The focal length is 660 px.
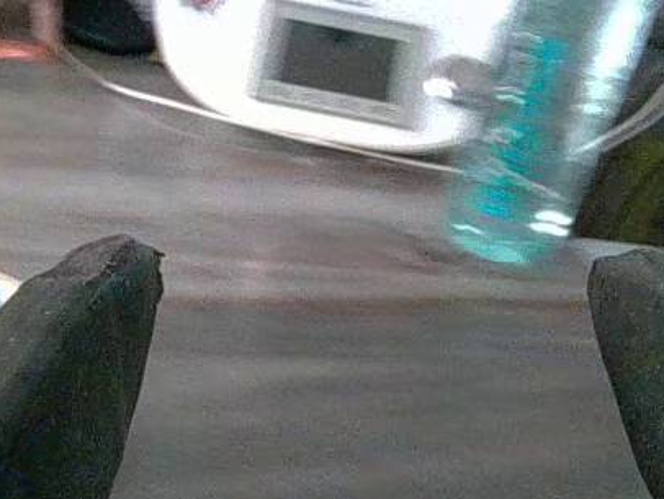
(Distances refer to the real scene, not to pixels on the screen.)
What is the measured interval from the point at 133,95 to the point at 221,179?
0.480ft

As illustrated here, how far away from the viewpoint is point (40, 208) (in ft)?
1.123

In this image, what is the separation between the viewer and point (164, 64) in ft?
1.938

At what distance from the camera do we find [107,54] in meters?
0.586

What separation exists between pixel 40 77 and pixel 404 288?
346 mm

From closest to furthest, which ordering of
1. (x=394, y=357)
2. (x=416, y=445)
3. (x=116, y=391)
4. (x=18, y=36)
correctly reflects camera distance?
1. (x=116, y=391)
2. (x=416, y=445)
3. (x=394, y=357)
4. (x=18, y=36)

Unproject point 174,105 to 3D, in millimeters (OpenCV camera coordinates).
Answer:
(-121, -110, 499)

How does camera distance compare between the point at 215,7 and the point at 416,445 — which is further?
the point at 215,7

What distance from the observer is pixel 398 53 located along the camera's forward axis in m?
0.486

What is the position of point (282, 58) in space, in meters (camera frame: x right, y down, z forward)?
(-0.037, -0.138, 0.474)

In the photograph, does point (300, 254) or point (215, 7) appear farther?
point (215, 7)

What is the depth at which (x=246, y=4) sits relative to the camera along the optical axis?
0.480 meters

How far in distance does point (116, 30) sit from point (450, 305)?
427 millimetres

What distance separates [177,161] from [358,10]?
0.181 m

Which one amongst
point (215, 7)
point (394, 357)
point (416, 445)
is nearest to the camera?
point (416, 445)

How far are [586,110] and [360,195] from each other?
15.0 centimetres

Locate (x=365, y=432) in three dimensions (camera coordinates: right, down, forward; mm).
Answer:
(12, 69, 253)

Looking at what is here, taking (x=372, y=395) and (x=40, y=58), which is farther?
(x=40, y=58)

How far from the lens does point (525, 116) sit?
0.350 metres

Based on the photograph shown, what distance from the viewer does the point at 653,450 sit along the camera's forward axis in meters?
0.088

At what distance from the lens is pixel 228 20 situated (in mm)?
475

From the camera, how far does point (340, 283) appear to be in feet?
1.122
